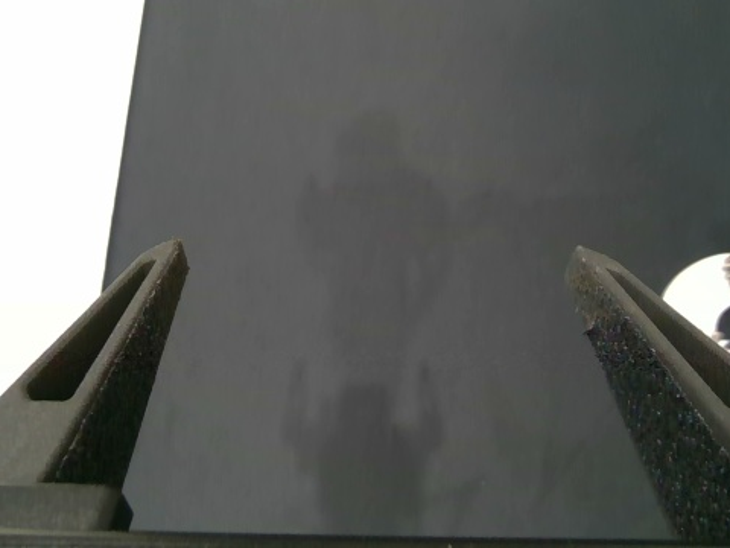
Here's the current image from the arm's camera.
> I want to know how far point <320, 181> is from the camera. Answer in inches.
about 18.7 inches
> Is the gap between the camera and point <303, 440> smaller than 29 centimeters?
no
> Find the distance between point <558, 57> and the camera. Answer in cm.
about 50.2 centimeters
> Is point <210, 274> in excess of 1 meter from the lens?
no
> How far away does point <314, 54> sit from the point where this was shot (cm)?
about 50.2 centimeters
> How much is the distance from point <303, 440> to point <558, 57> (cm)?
about 44.6 centimeters
